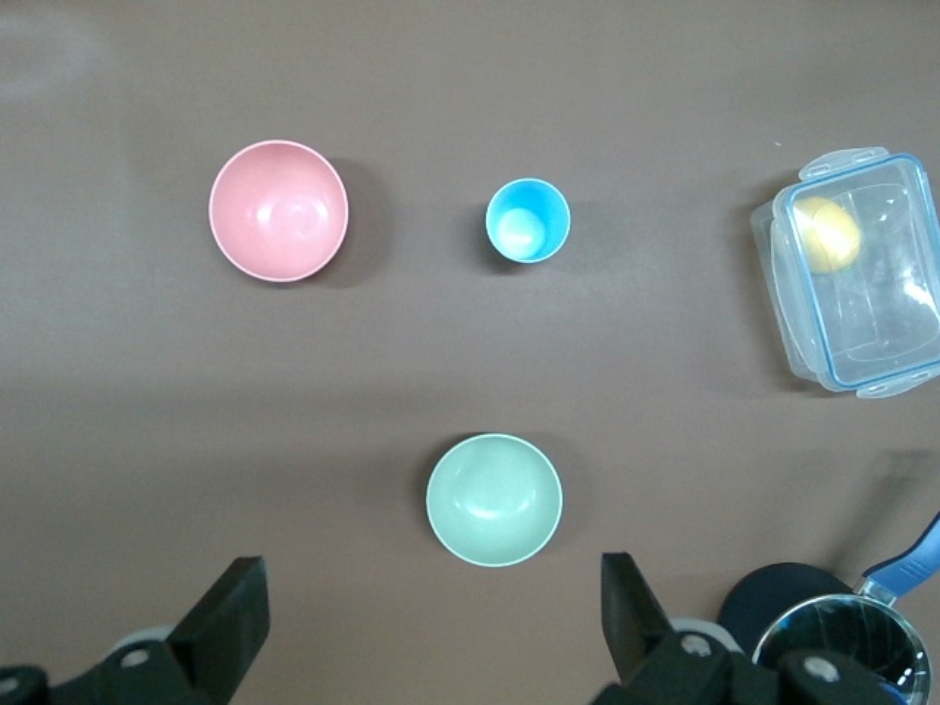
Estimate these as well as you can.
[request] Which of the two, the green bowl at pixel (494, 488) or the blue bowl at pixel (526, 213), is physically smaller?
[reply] the blue bowl
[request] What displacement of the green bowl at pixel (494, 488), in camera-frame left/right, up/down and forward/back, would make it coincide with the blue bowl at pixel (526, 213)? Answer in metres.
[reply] right by 0.03 m; up by 0.29 m; back by 0.03 m
